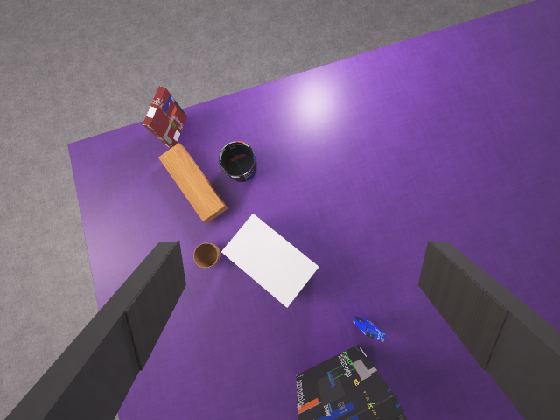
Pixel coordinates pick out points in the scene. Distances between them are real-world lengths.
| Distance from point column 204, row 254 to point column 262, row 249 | 15.5 centimeters |
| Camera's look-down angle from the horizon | 81° |
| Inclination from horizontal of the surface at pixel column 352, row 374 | 90° |
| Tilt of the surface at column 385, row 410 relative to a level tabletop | 0° |
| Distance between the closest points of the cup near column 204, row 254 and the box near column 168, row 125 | 22.0 centimeters |
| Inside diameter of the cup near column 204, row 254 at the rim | 4.4 centimeters |
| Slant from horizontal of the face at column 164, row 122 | 90° |
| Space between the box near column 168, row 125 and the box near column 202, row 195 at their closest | 1.3 centimeters |
